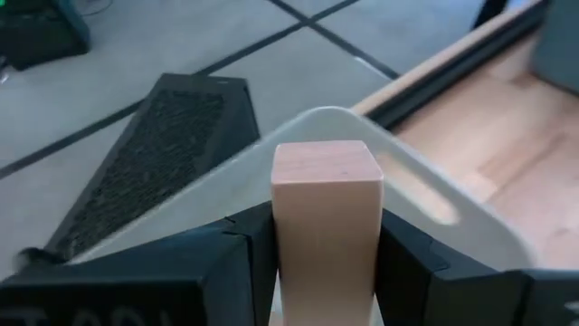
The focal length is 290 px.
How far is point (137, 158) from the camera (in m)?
0.576
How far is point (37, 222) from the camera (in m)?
1.222
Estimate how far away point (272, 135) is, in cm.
17.3
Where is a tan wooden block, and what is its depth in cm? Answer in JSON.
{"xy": [326, 222], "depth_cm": 8.3}
